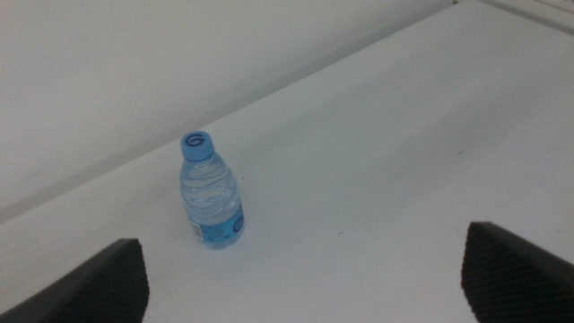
With pixel x increasing to the right, is the blue cap near column 195, row 140's x-coordinate minus the image centre's x negative or positive? -> Negative
If the picture loses rows of pixels from its bottom, does the blue cap near column 195, row 140 outlast the bottle near column 210, row 192? -> Yes
